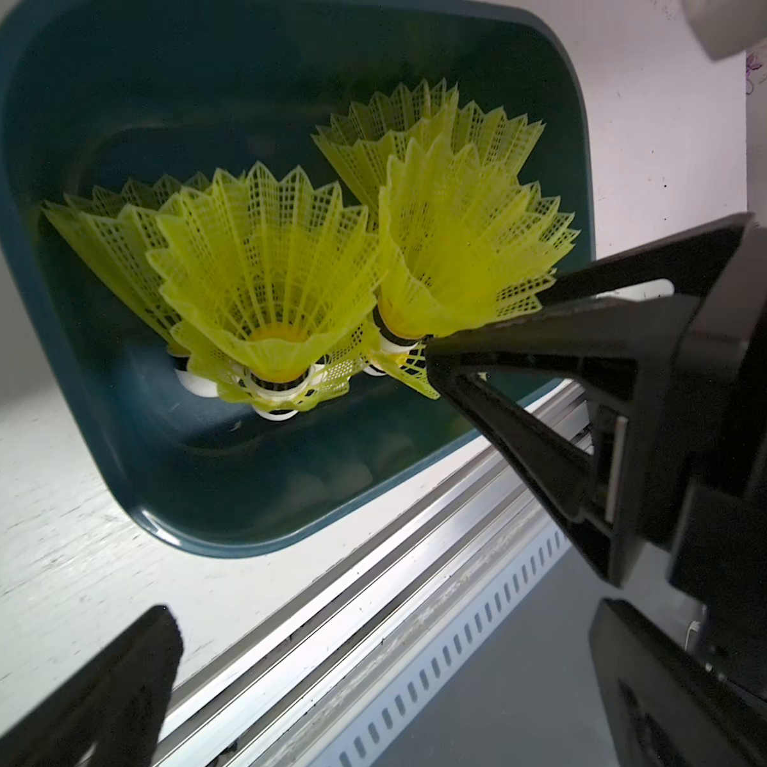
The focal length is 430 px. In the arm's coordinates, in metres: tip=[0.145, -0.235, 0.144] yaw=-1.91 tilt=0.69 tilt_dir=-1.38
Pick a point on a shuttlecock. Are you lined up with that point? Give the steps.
Shuttlecock: at (268, 265)
Going straight down, the gripper lands at: (240, 471)
Gap right in the picture ≈ 0.001 m
Gap up in the picture ≈ 0.079 m
Picture right, in the arm's axes = (cos(yaw), sin(yaw)) = (cos(-1.91), sin(-1.91)) = (-0.333, -0.943)
Picture up, in the arm's axes = (-sin(yaw), cos(yaw)) = (0.943, -0.333)
Move = gap right × picture right + gap up × picture up = 0.001 × (-0.333, -0.943) + 0.079 × (0.943, -0.333) = (0.074, -0.027) m
Target = tip + move = (0.145, -0.235) + (0.074, -0.027) = (0.219, -0.262) m
Distance to move = √(0.074² + (-0.027)²) = 0.079 m
Lined up (within 0.02 m)? 0.079 ≥ 0.02, so no
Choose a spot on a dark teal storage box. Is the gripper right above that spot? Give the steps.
Dark teal storage box: at (118, 89)
Going straight down, the gripper lands at: (240, 471)
Gap right in the picture ≈ -0.036 m
Gap up in the picture ≈ 0.134 m
Picture right, in the arm's axes = (cos(yaw), sin(yaw)) = (cos(-1.91), sin(-1.91)) = (-0.333, -0.943)
Picture up, in the arm's axes = (-sin(yaw), cos(yaw)) = (0.943, -0.333)
Move = gap right × picture right + gap up × picture up = -0.036 × (-0.333, -0.943) + 0.134 × (0.943, -0.333) = (0.138, -0.011) m
Target = tip + move = (0.145, -0.235) + (0.138, -0.011) = (0.283, -0.246) m
Distance to move = √(0.138² + (-0.011)²) = 0.138 m
Lined up (within 0.02 m)? 0.138 ≥ 0.02, so no
